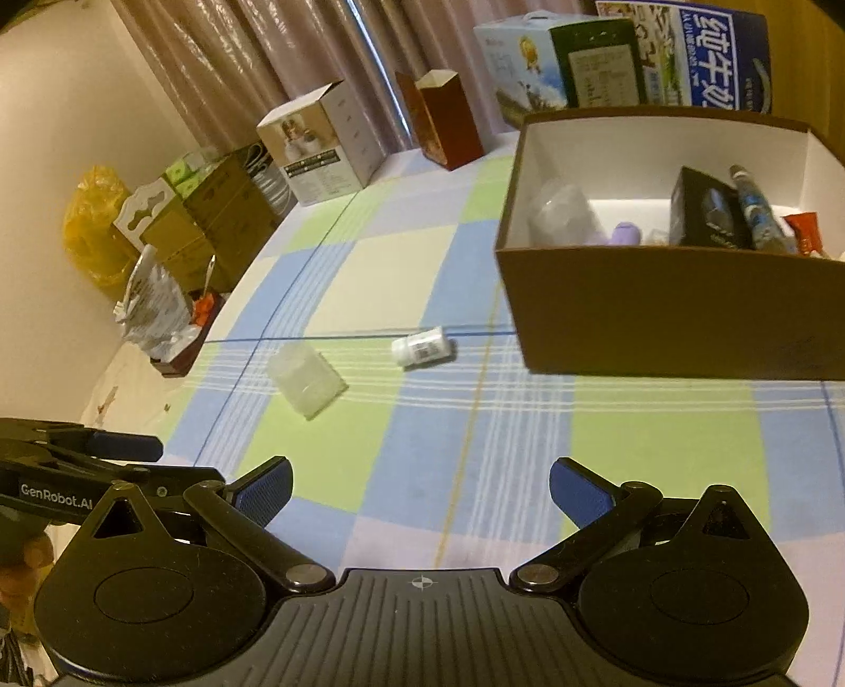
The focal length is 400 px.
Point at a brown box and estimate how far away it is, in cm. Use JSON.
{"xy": [659, 312], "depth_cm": 21.0}
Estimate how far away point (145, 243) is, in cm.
103.5
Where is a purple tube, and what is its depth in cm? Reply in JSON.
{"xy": [625, 232], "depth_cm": 30.9}
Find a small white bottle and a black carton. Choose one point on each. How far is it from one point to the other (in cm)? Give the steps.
Small white bottle: at (423, 346), depth ≈ 33.5 cm
Black carton: at (705, 211), depth ≈ 25.5 cm
Difference in the image plane ≈ 26.7 cm
Depth difference = 33.5 - 25.5 = 8.0 cm
Distance = √(difference in the image plane² + depth difference²) = √(26.7² + 8.0²) = 27.9 cm
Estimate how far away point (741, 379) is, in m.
0.226
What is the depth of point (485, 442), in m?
0.283
